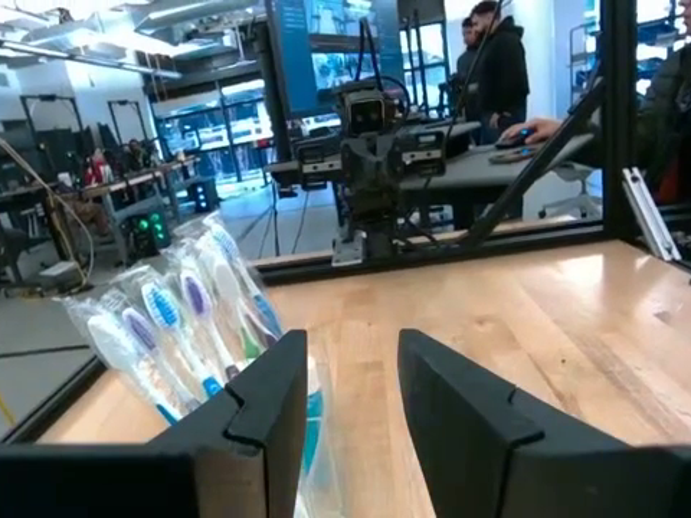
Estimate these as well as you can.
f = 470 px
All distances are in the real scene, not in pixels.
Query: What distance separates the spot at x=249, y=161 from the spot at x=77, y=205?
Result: I get 177.6 cm.
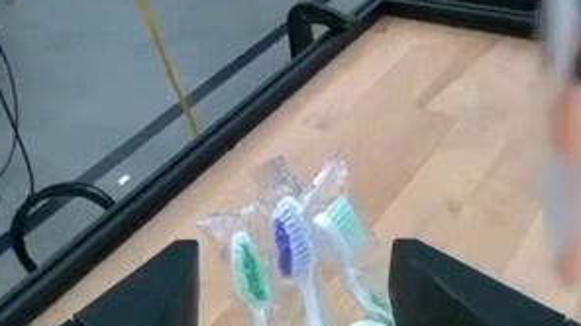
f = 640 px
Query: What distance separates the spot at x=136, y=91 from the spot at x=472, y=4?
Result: I get 186.3 cm.
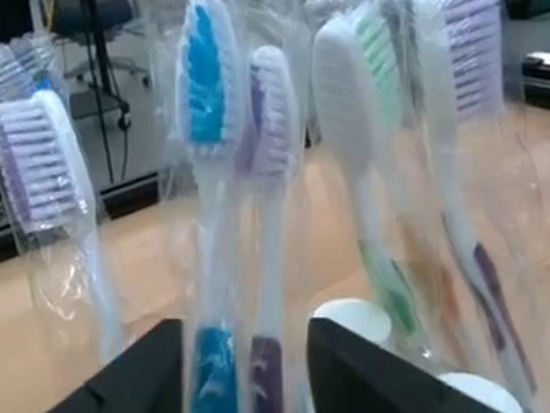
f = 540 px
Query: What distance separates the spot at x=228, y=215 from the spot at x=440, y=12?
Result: I get 5.9 cm.
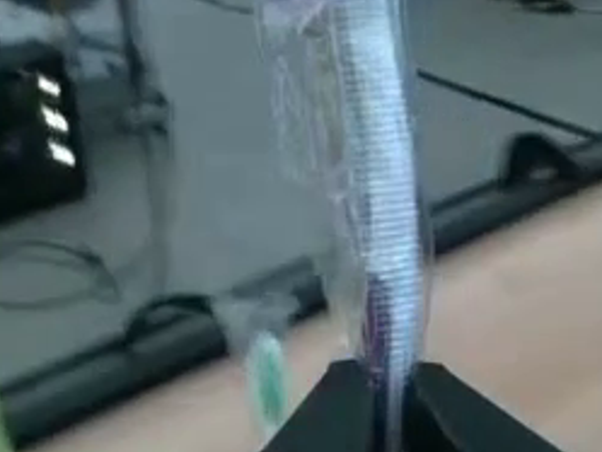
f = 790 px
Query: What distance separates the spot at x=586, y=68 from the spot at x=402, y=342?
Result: I get 363.2 cm.
